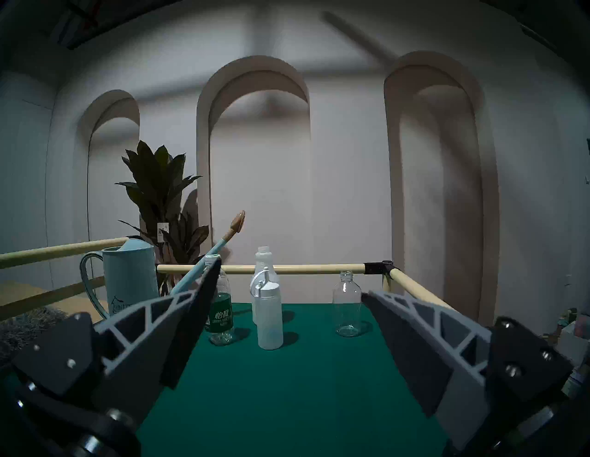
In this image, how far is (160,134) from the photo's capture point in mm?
1531

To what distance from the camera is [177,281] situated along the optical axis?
148.0 cm

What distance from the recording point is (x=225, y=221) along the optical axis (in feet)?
5.63

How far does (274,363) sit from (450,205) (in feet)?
5.65

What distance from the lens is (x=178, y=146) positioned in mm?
1523

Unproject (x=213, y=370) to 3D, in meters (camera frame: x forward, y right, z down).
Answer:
(0.364, -0.136, 0.246)

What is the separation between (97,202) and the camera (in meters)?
1.81

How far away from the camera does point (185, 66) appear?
1496 mm

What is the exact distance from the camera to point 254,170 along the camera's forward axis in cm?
167.4

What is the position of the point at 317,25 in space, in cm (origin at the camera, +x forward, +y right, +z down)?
(140.2, 18.8, -145.9)

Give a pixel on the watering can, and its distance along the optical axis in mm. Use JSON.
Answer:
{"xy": [130, 281], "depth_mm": 431}

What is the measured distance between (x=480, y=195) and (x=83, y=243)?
7.281ft

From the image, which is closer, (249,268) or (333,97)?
(249,268)

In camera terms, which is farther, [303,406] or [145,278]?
[145,278]

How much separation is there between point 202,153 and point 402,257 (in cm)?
165.2

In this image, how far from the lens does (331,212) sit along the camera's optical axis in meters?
1.46

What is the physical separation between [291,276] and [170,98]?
1597mm

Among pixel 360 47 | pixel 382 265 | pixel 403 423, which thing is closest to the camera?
pixel 403 423
